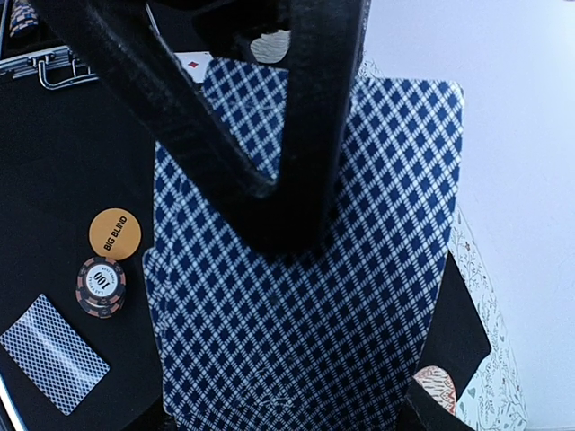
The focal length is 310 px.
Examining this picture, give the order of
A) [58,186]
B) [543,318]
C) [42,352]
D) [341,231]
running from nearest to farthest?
[341,231] < [42,352] < [58,186] < [543,318]

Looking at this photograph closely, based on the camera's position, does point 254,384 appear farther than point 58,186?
No

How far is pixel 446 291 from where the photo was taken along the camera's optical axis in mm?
432

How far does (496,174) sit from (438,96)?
21.91 inches

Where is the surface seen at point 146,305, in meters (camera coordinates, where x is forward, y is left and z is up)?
(0.237, 0.123, -0.080)

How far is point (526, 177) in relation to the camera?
16.95 inches

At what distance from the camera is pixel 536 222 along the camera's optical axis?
1.411 ft

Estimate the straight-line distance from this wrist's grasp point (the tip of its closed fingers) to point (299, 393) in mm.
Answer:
29

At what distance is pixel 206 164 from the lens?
0.054m

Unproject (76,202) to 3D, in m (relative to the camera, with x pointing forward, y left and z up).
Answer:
(0.234, 0.194, 0.010)

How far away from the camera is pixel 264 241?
0.198 feet

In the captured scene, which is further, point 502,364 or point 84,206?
point 502,364

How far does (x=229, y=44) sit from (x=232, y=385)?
0.108 metres

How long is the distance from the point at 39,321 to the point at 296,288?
24.9 centimetres

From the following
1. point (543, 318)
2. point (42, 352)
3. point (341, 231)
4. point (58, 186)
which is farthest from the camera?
point (543, 318)

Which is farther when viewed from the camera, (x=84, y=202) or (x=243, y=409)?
(x=84, y=202)

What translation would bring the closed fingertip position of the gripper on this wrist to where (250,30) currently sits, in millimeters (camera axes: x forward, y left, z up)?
(3, 15, 119)

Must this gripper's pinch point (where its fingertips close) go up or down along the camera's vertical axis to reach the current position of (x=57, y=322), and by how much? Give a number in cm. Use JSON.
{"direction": "down", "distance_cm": 3.6}

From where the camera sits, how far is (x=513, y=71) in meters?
0.394

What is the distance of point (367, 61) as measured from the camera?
59.5 cm

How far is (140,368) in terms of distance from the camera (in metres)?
0.213

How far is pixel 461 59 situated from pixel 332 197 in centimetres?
58.7

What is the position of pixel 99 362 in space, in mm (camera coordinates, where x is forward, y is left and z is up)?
(194, 153, -120)

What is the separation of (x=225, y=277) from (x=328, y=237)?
0.075ft

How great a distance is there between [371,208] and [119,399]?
25.6cm

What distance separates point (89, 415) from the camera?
174 millimetres

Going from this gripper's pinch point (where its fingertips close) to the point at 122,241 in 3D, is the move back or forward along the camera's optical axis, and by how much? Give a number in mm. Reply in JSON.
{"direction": "forward", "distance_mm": 150}
